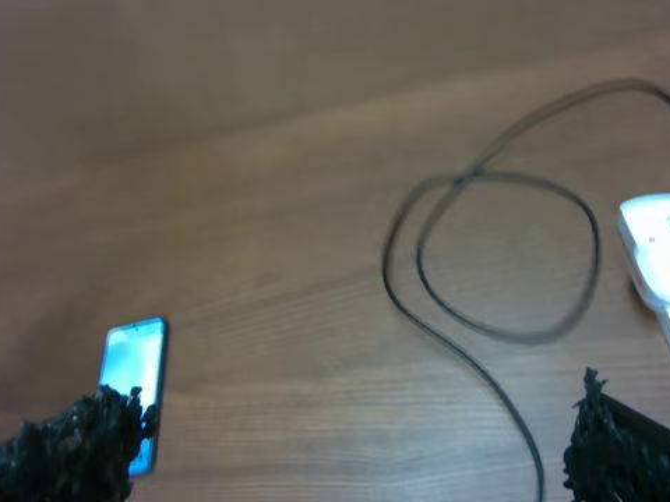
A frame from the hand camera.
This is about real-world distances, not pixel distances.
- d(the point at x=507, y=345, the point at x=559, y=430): 7.9 cm.
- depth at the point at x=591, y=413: 8.7 cm.
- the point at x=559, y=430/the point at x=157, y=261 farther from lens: The point at x=157, y=261.
